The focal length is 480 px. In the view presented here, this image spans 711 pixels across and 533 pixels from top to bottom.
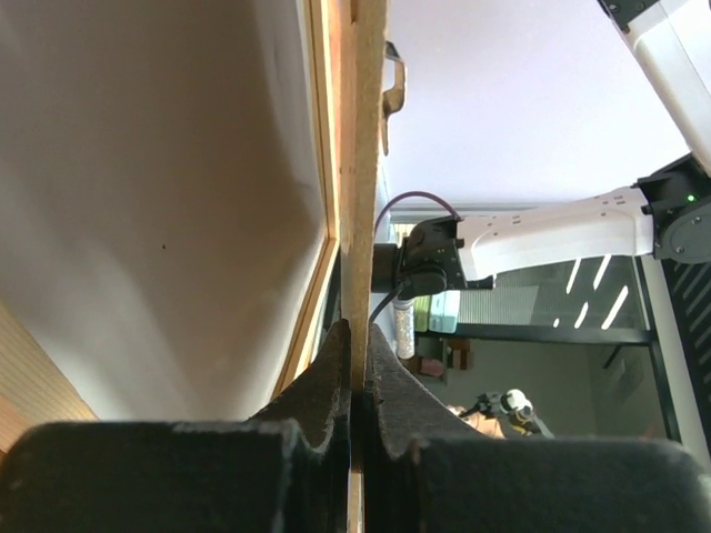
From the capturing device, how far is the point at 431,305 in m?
4.306

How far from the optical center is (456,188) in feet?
2.971

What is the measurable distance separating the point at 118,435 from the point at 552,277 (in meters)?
4.976

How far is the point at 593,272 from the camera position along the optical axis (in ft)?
15.165

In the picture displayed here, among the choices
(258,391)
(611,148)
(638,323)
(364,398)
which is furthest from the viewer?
(638,323)

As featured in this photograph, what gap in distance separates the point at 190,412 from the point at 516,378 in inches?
195.45

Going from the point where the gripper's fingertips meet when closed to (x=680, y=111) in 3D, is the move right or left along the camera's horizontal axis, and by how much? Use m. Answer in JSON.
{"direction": "right", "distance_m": 0.276}

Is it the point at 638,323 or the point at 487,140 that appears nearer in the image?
the point at 487,140

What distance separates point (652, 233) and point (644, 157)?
0.403 meters

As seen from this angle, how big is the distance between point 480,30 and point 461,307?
4.197 metres

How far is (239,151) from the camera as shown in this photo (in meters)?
0.296

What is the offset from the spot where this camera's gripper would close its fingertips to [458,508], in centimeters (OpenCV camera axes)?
(0.6, -0.3, -11.8)

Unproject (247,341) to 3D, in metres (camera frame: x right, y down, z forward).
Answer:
(-0.073, 0.051, 0.325)

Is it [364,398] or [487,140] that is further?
[487,140]

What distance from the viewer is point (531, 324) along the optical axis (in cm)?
470.0

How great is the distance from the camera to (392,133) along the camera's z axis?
2.695ft

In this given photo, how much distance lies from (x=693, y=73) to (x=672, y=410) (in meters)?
4.271

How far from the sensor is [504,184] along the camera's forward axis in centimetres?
88.0

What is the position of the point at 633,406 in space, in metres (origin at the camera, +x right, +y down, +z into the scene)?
(2.448, 1.236, 4.142)

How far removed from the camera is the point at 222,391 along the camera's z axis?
292mm

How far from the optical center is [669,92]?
1.295ft

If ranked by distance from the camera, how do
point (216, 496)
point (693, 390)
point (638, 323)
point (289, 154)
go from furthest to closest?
point (638, 323) > point (693, 390) > point (289, 154) > point (216, 496)

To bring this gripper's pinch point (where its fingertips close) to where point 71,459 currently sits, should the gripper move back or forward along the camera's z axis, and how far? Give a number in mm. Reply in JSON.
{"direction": "back", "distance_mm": 117}

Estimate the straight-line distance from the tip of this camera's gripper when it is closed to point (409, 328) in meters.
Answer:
0.893

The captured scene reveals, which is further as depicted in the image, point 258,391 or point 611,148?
point 611,148

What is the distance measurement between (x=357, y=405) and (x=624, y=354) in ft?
16.889

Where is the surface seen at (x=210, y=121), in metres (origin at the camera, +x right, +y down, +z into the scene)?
(-0.078, -0.078, 0.260)
